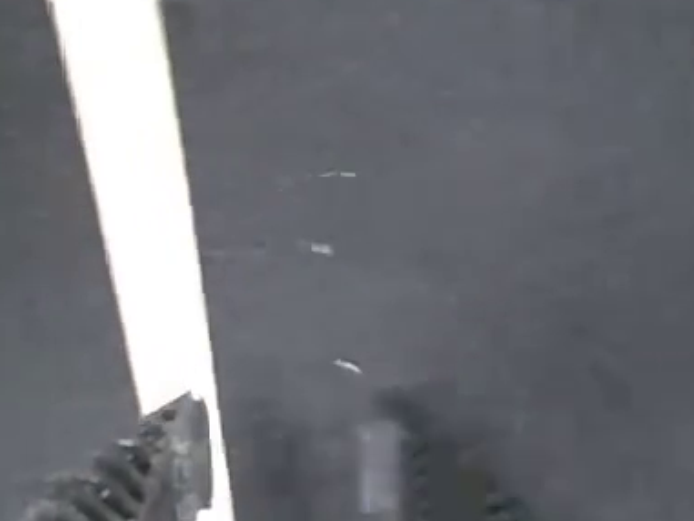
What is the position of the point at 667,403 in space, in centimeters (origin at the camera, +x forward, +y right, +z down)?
(16.3, 6.3, 2.8)

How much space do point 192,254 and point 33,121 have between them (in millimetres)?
32

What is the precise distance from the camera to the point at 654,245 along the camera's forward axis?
6.11 inches

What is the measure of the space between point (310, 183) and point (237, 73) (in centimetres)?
2.1

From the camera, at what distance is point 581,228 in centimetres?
15.2

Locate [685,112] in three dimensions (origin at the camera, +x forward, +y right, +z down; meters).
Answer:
(0.151, 0.059, -0.026)

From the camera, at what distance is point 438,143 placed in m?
0.143

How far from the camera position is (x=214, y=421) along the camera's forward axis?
14.5 centimetres

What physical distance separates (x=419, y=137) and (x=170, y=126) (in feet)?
0.137

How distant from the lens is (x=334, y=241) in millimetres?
143

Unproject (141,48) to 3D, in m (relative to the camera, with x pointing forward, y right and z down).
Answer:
(0.129, -0.032, -0.033)

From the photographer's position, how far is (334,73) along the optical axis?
137 millimetres

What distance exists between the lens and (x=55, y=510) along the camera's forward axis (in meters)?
0.096

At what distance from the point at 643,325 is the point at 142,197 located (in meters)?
0.095

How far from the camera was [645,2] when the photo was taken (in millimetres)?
145

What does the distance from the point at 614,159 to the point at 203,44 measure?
0.074 meters

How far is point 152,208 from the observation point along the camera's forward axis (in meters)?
0.135

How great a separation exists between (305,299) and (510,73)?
0.052 metres
